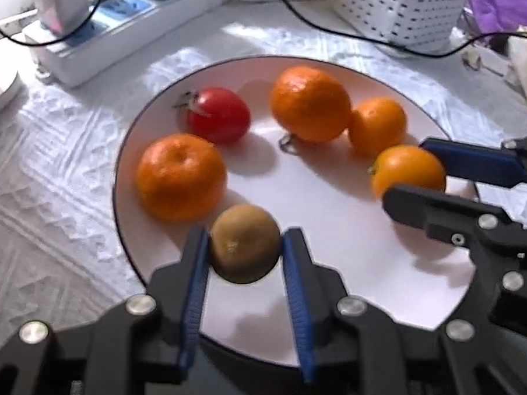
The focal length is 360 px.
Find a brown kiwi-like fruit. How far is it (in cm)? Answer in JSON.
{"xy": [246, 252], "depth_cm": 11.2}
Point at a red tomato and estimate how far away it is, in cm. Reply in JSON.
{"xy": [218, 115], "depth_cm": 18.0}
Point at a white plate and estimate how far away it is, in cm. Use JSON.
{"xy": [339, 205], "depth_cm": 17.4}
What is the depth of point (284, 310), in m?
0.135
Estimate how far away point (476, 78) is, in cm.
27.9
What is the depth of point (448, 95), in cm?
25.6
